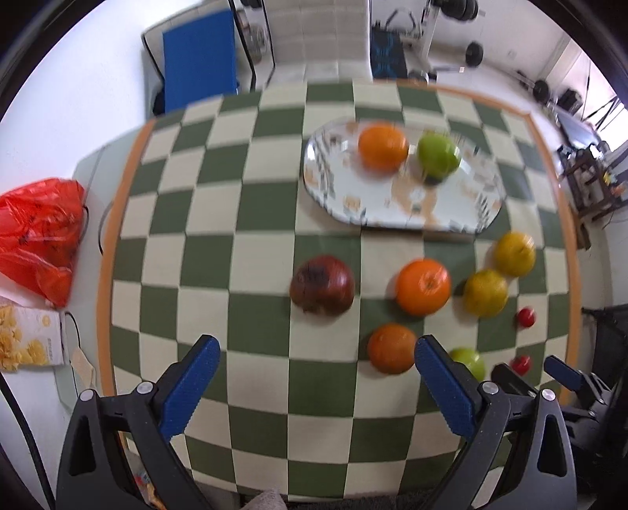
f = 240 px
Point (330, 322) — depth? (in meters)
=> 0.271 m
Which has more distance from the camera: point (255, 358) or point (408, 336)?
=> Point (255, 358)
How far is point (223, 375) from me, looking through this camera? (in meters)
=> 0.269 m
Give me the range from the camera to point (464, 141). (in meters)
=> 0.271 m
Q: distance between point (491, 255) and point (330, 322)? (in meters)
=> 0.238 m
